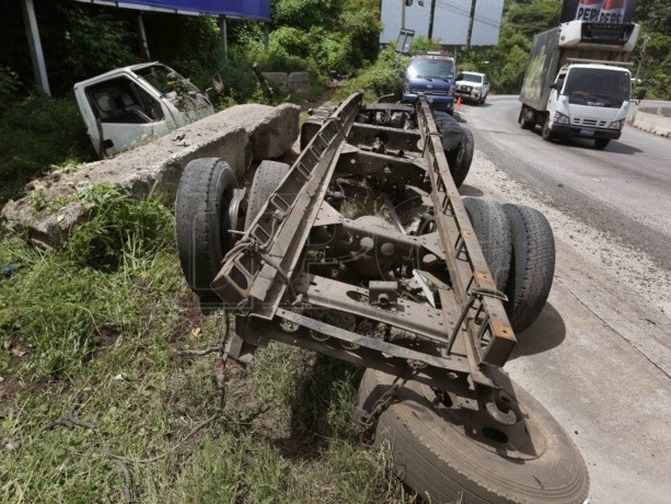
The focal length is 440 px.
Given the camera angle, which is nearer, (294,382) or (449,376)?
(449,376)

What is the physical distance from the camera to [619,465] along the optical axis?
2498mm

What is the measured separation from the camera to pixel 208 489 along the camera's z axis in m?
2.02

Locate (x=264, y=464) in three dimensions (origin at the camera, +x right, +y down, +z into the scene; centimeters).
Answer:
(-36, 106, 220)

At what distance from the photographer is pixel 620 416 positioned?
283 centimetres

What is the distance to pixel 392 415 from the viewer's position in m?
2.01

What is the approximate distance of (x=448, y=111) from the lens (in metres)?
15.4

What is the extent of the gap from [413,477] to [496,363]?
0.63m

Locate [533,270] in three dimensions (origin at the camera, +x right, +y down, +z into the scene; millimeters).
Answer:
(1403, 128, 3150)

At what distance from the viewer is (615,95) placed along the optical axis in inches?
470

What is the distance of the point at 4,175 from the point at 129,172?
2.93 metres

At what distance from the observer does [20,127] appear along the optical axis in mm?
7379

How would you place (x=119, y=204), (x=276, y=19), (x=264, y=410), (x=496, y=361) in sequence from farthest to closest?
(x=276, y=19) > (x=119, y=204) > (x=264, y=410) > (x=496, y=361)

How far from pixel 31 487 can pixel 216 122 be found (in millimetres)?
4941

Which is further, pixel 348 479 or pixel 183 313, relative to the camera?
pixel 183 313

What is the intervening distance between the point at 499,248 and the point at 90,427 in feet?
9.25

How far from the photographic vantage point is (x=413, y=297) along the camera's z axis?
3.29 meters

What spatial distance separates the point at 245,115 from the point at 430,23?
4788cm

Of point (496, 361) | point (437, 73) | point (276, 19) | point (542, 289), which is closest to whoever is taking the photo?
point (496, 361)

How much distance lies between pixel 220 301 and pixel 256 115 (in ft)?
13.5

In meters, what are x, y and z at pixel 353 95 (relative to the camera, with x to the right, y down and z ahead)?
(0.27, -2.47, 6.97)

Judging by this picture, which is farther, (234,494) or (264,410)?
(264,410)

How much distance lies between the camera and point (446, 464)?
6.01 ft
